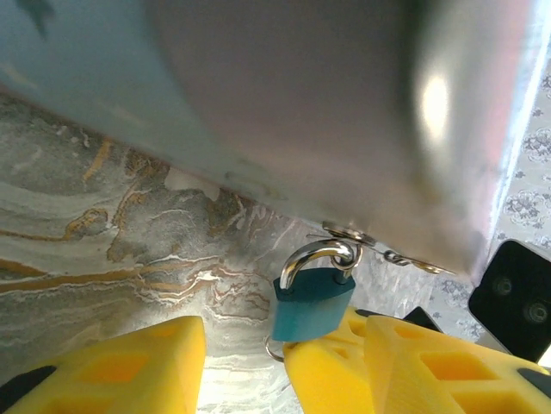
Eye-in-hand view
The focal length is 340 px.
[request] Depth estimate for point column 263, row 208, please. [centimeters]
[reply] Somewhere near 13.2 centimetres.
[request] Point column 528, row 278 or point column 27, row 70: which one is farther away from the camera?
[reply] Point column 528, row 278 is farther.
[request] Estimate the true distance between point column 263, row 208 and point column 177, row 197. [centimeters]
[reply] roughly 4.2 centimetres
